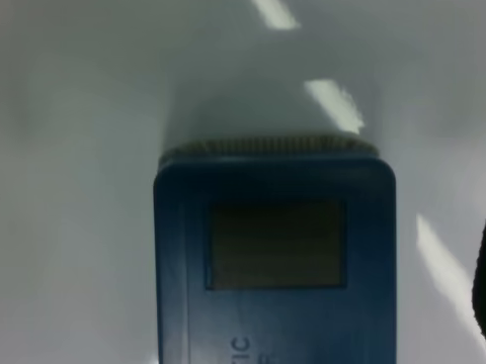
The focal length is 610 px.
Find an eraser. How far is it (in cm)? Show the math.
Location: (274, 262)
Edge pixels: (157, 258), (395, 258)
Size in pixels = 395 - 157 = 238 px
Physical size ≈ 5.1 cm
Depth = focal length · physical size / size in pixels = 610 · 5.1 / 238 = 13.1 cm
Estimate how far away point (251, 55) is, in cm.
14.9
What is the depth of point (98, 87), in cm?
15.1
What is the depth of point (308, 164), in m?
0.130
